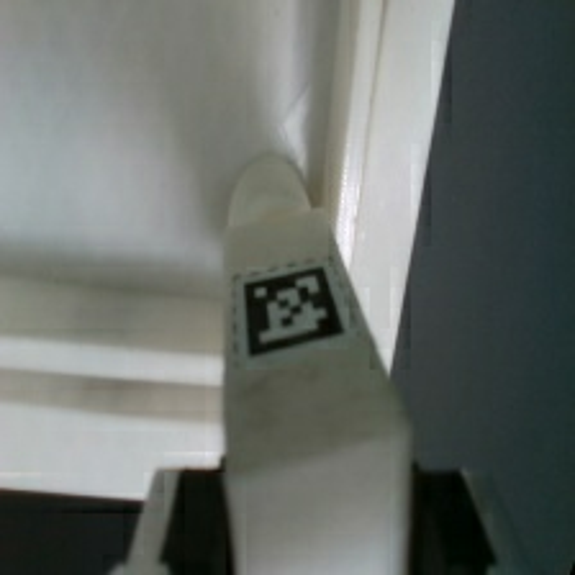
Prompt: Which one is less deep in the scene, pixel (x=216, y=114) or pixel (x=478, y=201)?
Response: pixel (x=216, y=114)

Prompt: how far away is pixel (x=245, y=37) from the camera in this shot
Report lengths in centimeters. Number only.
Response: 14.2

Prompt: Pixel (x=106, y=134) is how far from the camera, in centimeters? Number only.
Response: 14.2

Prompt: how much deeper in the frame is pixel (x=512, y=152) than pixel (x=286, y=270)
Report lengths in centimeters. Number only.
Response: 6.6

